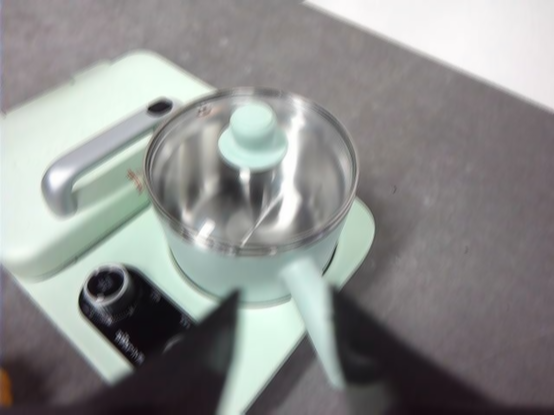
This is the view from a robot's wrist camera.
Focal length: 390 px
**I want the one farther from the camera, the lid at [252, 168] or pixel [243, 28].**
pixel [243, 28]

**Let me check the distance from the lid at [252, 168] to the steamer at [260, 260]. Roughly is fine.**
6 centimetres

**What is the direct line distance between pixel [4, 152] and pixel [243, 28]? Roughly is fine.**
45 centimetres

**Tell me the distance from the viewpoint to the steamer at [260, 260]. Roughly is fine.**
25 centimetres

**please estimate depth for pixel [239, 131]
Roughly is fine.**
25 centimetres

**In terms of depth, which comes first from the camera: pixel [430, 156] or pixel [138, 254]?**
pixel [138, 254]

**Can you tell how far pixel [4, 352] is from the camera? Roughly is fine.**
33 centimetres

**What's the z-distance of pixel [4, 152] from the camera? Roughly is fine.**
35 centimetres

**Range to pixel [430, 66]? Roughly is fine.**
63 centimetres

